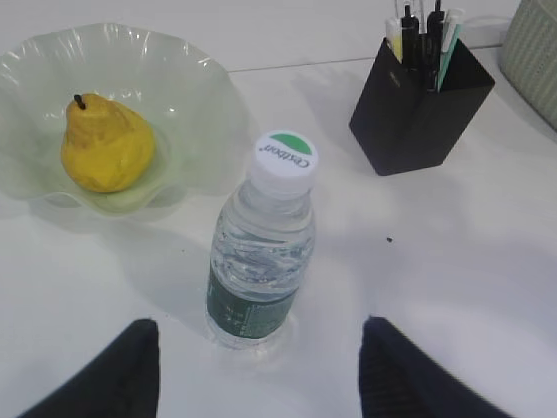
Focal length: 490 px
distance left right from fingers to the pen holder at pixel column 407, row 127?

Right by 13 centimetres

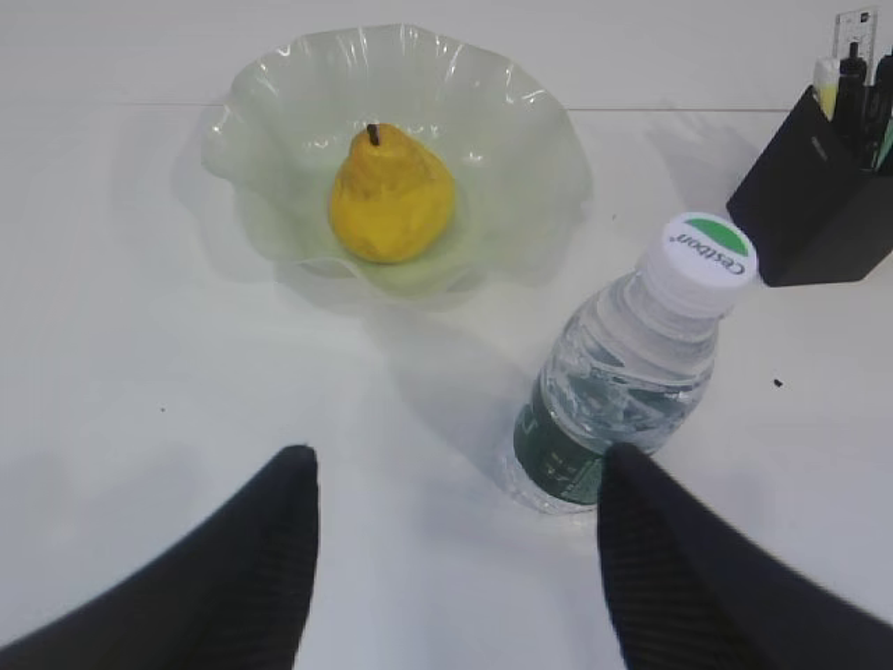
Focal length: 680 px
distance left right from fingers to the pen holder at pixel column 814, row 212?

Right by 21 centimetres

